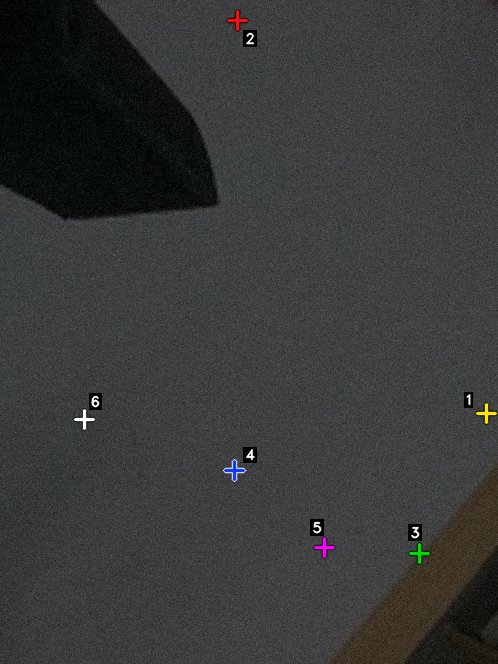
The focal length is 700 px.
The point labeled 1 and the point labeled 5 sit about 15.4 centimeters from each other.
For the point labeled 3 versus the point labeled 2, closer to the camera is the point labeled 2.
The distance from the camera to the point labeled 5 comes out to 38.6 centimeters.
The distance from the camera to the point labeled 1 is 46.2 centimeters.
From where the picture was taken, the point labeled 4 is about 34.4 centimeters away.
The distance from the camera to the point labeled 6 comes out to 29.4 centimeters.
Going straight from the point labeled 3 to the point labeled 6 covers 25.4 centimeters.
